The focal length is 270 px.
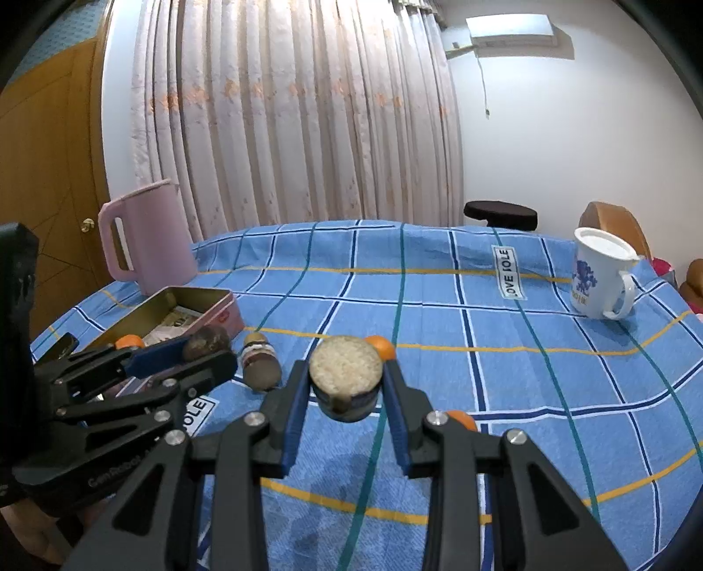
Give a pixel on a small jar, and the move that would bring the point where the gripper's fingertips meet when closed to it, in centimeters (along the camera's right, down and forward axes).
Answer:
(260, 367), offset (-6.7, 1.7, 7.6)

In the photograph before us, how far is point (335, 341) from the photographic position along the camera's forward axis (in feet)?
0.406

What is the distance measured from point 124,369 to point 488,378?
26.4cm

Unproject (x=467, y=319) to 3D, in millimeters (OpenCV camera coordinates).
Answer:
(136, 20, 272)

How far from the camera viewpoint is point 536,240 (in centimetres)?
32.7

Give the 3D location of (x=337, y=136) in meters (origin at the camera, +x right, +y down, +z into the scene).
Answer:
(-0.030, -0.881, 1.255)

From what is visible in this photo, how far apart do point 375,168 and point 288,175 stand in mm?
586

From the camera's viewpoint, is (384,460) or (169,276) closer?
(384,460)

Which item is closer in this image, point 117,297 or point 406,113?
point 117,297

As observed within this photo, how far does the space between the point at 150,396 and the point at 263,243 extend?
42.1 centimetres

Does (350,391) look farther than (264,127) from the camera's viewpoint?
No

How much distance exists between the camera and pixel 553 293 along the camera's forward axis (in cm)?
29.3

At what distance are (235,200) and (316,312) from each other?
0.985m

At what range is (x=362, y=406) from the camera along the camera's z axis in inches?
4.47

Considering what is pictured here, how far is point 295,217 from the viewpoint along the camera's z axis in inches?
52.53

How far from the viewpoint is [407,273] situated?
376mm

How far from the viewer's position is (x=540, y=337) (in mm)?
223

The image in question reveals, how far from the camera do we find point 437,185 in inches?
77.72
